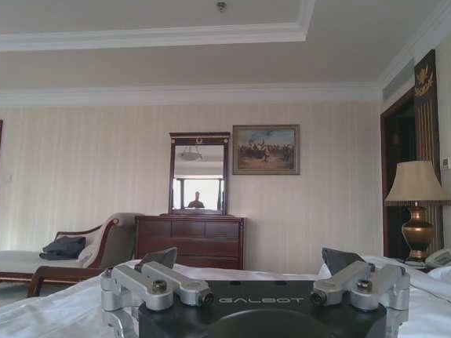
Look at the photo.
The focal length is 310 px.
The length of the black fabric at pixel (65, 248) is about 0.4 metres.
The camera sees the black fabric at pixel (65, 248) at a depth of 3.2 metres.
